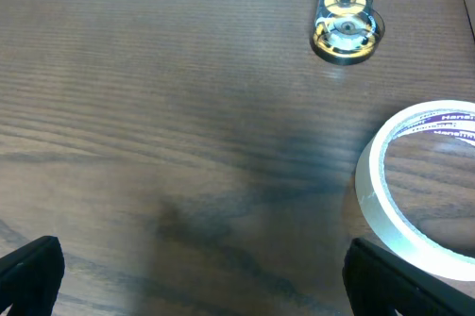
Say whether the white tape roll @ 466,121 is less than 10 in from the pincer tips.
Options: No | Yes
Yes

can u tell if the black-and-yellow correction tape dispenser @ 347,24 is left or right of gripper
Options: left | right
right

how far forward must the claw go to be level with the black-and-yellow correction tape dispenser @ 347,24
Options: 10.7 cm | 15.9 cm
15.9 cm

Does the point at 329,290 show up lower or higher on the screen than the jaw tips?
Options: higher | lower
lower

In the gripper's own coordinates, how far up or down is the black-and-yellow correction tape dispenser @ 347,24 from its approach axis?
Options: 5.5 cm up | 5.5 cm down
5.5 cm up

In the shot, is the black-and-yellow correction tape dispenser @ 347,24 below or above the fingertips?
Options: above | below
above

